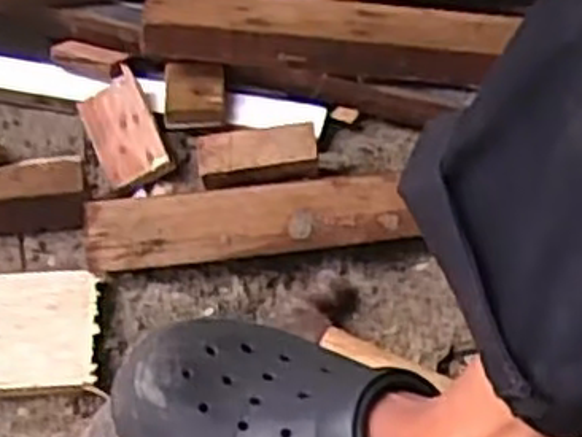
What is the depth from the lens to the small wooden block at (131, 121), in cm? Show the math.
Opposite edges: (120, 67), (163, 175)
True size across the view ≈ 9.9 cm
Size in pixels = √((163 - 120)² + (175 - 67)²) = 116 px
Focal length ≈ 1030 px
Depth = focal length · true size / size in pixels = 1030 · 9.9 / 116 = 87.9 cm
